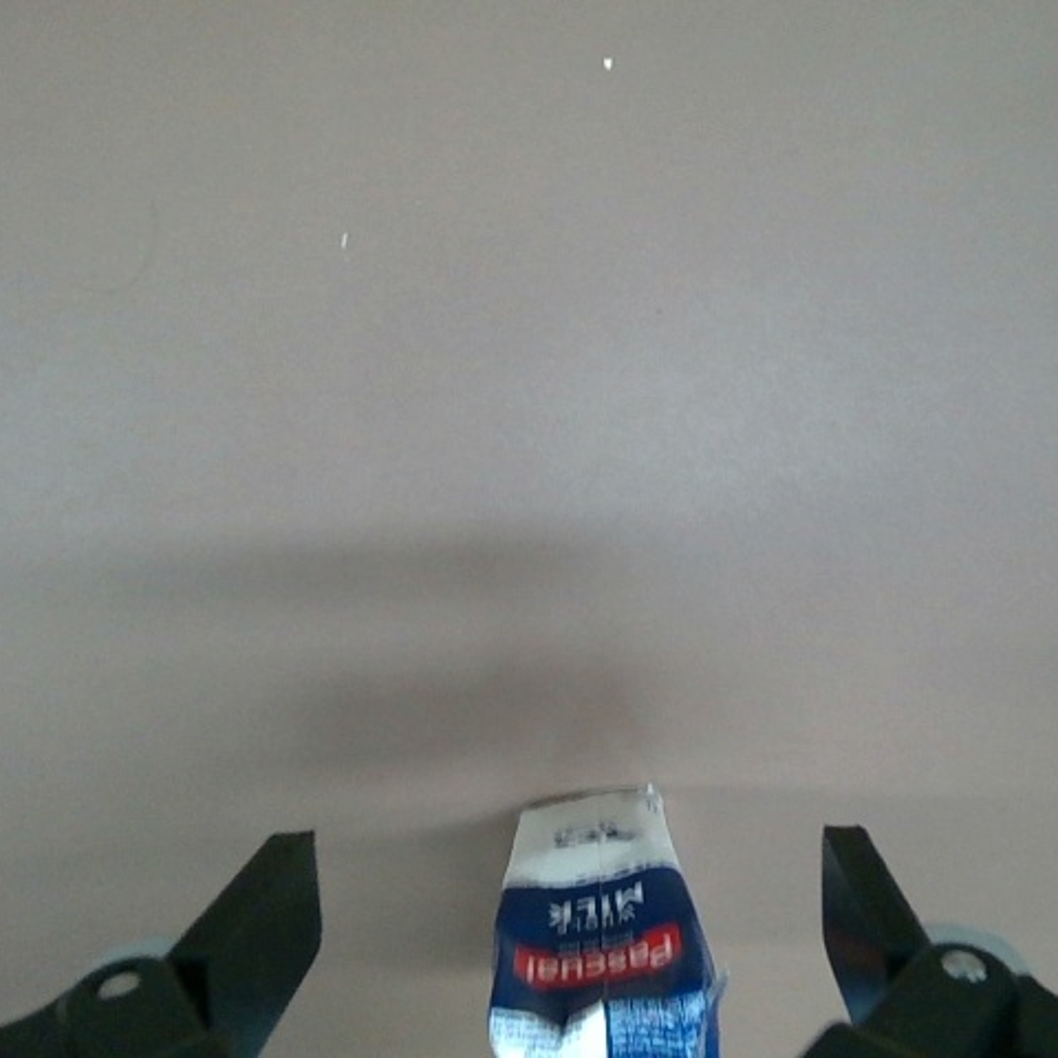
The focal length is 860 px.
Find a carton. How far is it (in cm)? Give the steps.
Location: (605, 937)
Endpoints: (497, 922), (699, 922)
Span in the image = 699 - 497 = 202 px
Real span ≈ 7.1 cm
Distance = focal length · real span / span in the image = 860 · 7.1 / 202 = 30.2 cm
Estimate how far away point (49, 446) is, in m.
0.42
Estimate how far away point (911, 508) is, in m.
0.44
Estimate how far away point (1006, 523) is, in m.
0.44
